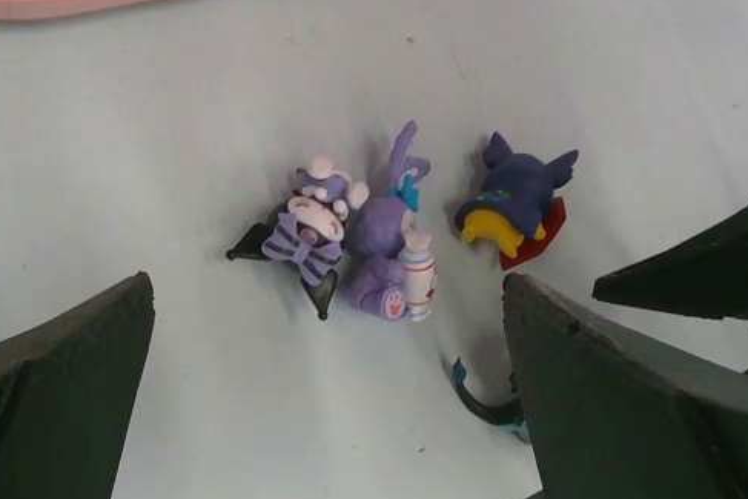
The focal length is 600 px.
* **approach-axis distance from the gripper tips to the purple rabbit seen at (393, 284) (meters):** 0.06
* **the purple rabbit seen at (393, 284) lateral offset from the jaws (meters; positive means right):** 0.03
